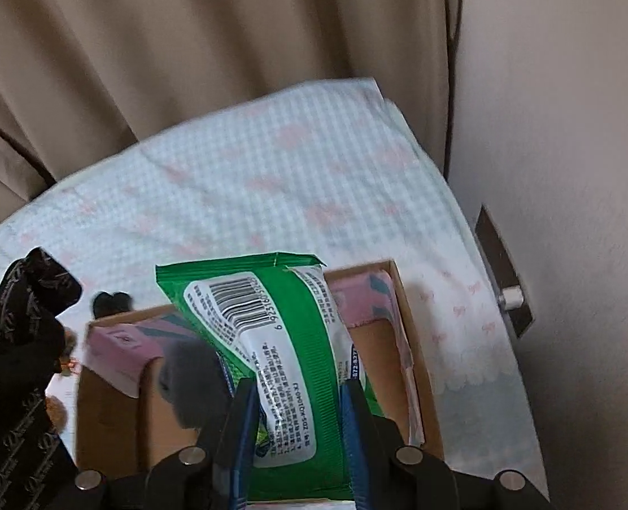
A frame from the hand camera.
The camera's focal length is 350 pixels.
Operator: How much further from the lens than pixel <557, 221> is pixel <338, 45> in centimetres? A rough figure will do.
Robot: About 24 cm.
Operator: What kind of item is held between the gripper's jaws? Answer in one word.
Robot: Packet
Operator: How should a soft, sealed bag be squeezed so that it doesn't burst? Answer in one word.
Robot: Gently
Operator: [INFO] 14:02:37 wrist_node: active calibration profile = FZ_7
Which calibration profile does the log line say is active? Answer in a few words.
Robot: Profile FZ_7
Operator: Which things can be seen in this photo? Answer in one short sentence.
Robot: There is a green packet, an open cardboard box, a dark grey item inside the box, a patterned black item, a pale checked cloth, a brown curtain and a wall fitting.
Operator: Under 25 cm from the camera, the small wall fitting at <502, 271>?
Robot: no
